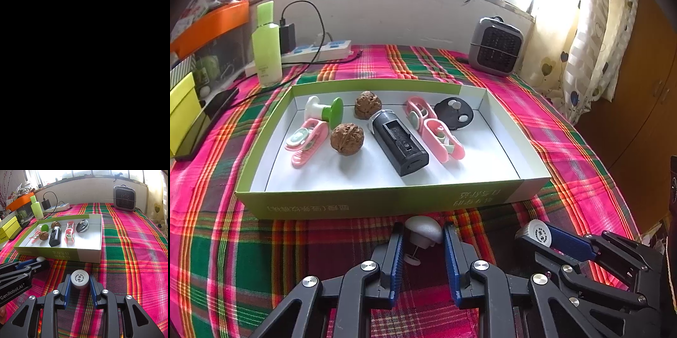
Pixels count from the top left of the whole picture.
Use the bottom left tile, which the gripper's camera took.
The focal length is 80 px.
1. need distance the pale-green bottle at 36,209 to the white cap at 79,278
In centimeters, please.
42.2 cm
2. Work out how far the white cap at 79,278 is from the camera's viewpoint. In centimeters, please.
11.1 cm
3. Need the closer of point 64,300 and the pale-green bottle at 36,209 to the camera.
Point 64,300
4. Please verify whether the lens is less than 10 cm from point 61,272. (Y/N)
N
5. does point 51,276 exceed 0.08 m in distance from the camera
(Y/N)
Y
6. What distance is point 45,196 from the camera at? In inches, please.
19.4 in
